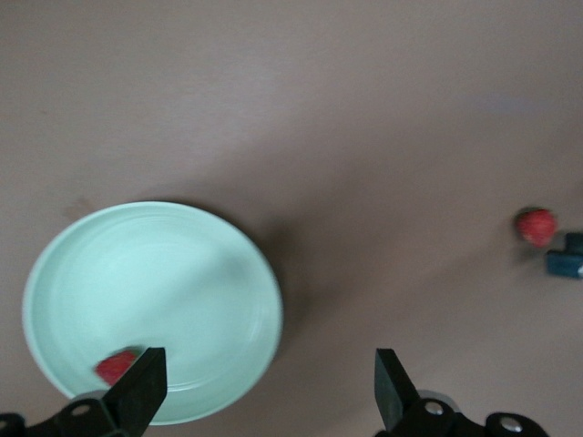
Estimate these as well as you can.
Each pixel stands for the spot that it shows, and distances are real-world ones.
dist the spot at (291,331) to the spot at (45,230)?
0.227 metres
So how far away from us is the spot at (504,401) in this picture?
0.381 metres
Need depth of the spot at (235,399) from the camera.
0.308 metres
Find the depth of the spot at (291,331).
0.331 metres
Find the real distance, not the image one, between the spot at (504,401) and the spot at (190,92).
0.442 metres
Estimate how far from the lens the spot at (190,92) is.
0.277 metres
What is the distance between the camera and the spot at (409,73)?
0.295 metres
Depth reading at the spot at (267,105)?
0.286 metres
